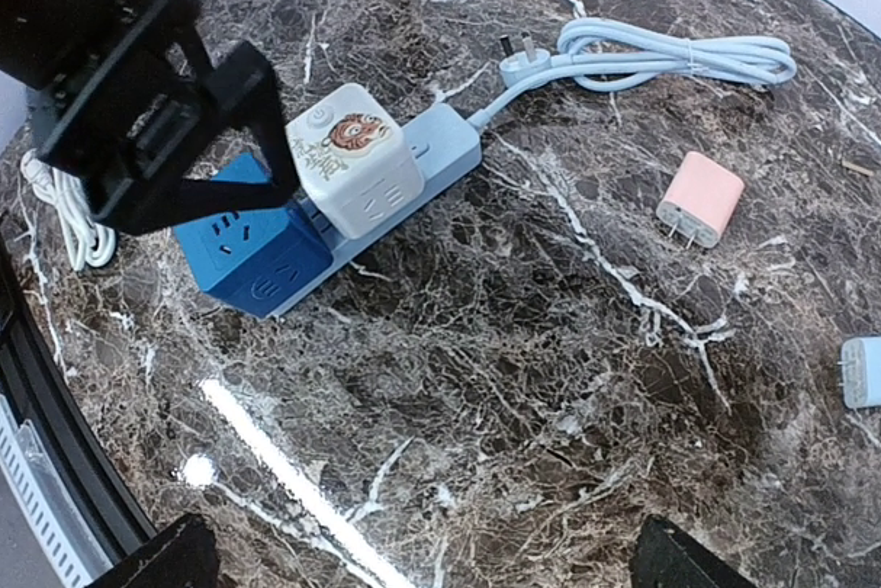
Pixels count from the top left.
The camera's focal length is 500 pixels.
Which way do we move the white plug located at (353, 156) to line it up with the gripper, right or left in the photo? -> Right
Work out the camera-relative left/right, up/down and forward/back move that takes the pink plug located at (697, 203) to the spot where the white plug located at (353, 156) is. Report lengths in centimeters. -> 19.3 centimeters left, 1.4 centimeters up, 2.2 centimeters back
